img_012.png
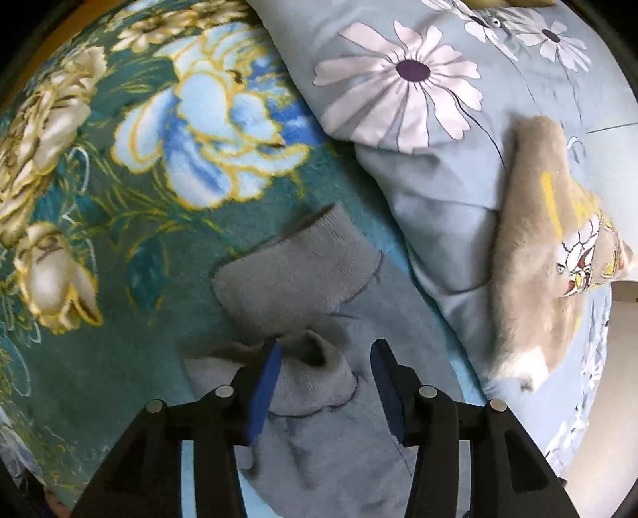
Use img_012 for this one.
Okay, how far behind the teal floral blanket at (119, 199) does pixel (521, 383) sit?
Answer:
around 9.5cm
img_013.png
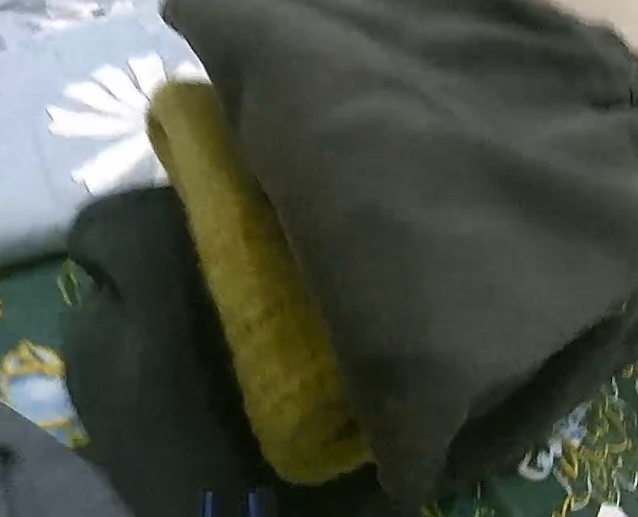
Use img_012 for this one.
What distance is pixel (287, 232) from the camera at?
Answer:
around 17.2cm
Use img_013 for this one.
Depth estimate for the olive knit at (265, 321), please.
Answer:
around 15.4cm
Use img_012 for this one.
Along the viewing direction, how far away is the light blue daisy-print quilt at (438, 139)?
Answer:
around 13.8cm
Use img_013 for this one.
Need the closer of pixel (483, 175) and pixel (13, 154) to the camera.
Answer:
pixel (483, 175)
